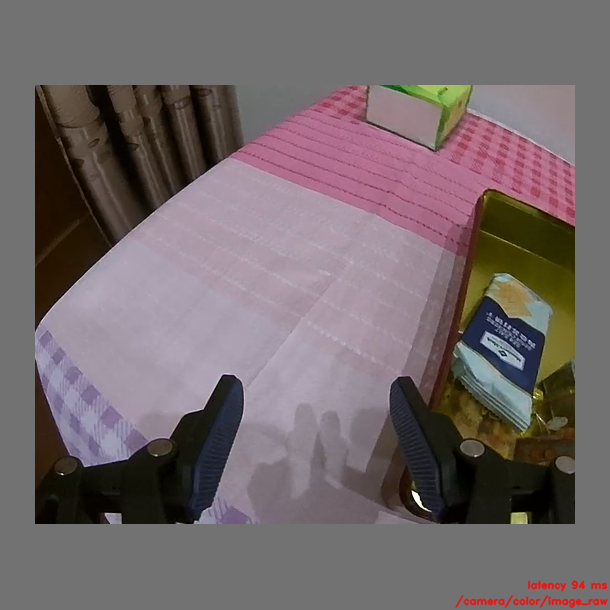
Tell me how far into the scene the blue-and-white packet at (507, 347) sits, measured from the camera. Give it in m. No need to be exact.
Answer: 0.16 m.
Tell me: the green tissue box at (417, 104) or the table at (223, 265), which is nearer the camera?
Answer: The table.
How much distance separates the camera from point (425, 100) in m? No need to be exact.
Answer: 0.29 m.
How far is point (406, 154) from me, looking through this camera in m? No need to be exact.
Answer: 0.33 m.
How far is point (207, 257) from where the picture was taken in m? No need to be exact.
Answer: 0.25 m.
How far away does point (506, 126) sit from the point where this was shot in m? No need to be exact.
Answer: 0.38 m.
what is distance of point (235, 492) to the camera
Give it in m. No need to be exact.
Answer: 0.17 m.
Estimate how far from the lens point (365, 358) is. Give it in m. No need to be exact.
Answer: 0.21 m.
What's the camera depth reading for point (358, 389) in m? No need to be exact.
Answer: 0.20 m.
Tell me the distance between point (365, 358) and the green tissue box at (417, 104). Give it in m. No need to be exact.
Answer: 0.28 m.
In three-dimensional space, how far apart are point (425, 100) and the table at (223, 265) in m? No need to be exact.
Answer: 0.27 m.
